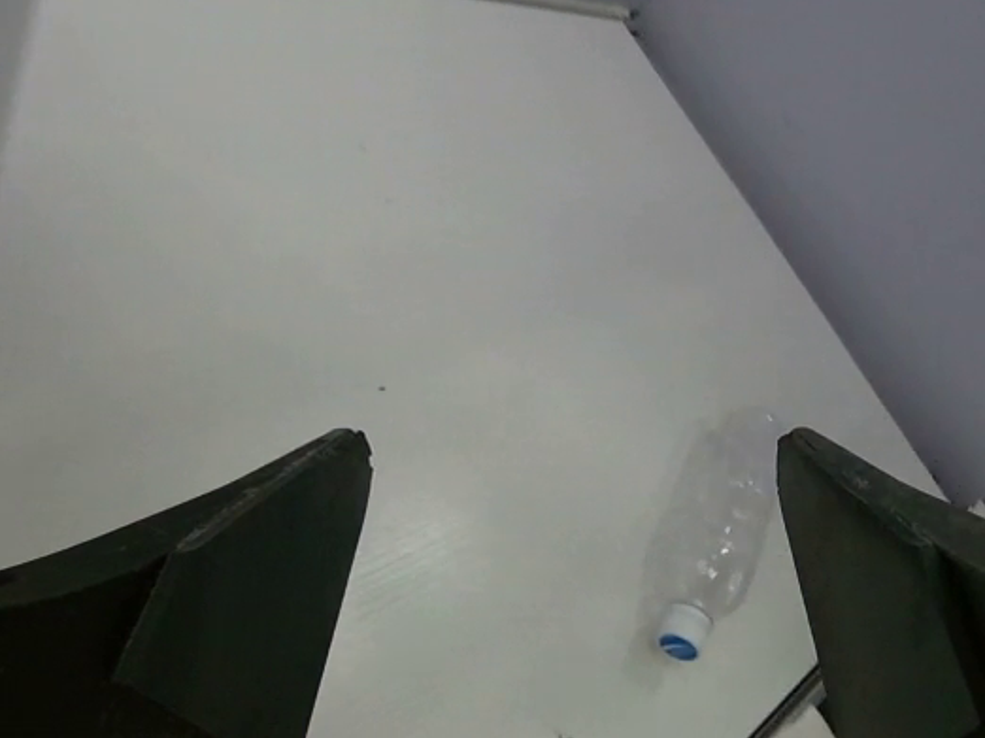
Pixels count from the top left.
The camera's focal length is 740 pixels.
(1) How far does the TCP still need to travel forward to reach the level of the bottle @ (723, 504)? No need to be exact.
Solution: ~18 centimetres
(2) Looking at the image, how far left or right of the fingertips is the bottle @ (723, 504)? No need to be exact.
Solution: right 10 centimetres
